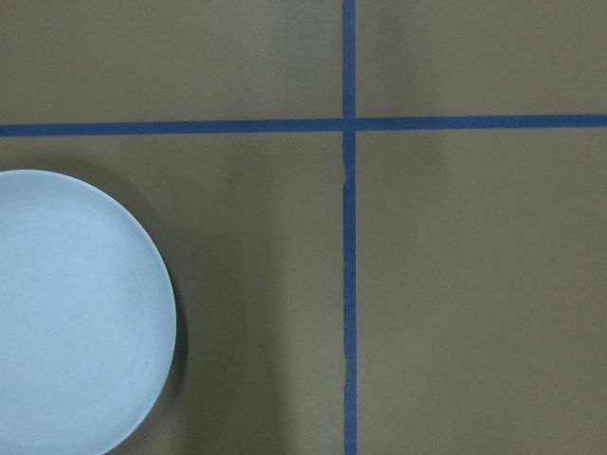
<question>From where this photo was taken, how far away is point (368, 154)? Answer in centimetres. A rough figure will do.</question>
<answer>~35 cm.</answer>
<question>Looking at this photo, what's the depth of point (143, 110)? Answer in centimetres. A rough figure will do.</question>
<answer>~35 cm.</answer>
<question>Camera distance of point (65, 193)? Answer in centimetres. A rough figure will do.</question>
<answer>~34 cm.</answer>
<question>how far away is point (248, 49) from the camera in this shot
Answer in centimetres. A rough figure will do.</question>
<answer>~35 cm.</answer>
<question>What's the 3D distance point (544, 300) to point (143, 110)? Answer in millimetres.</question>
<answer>~352 mm.</answer>
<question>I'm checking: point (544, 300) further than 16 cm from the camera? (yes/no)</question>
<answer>Yes.</answer>
